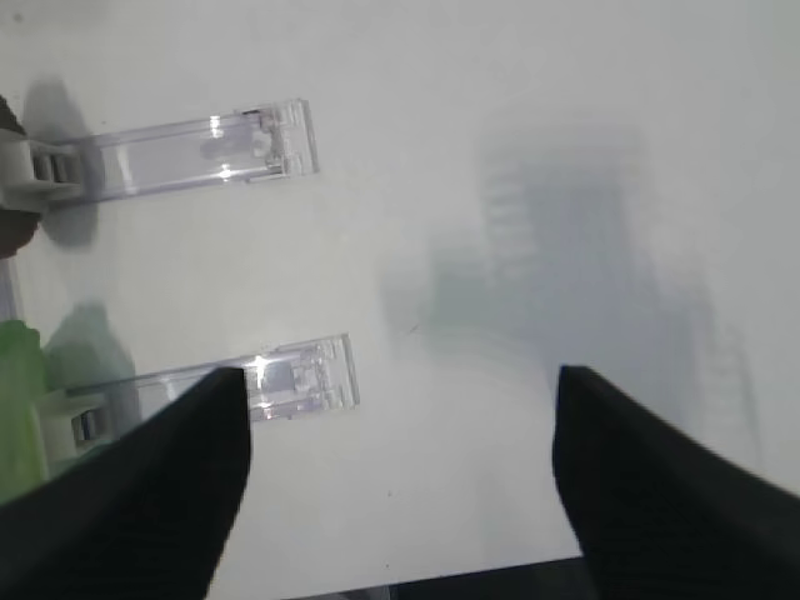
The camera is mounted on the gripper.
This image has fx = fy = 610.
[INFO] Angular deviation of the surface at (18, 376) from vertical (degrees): 1 degree
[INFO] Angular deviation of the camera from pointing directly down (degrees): 4 degrees
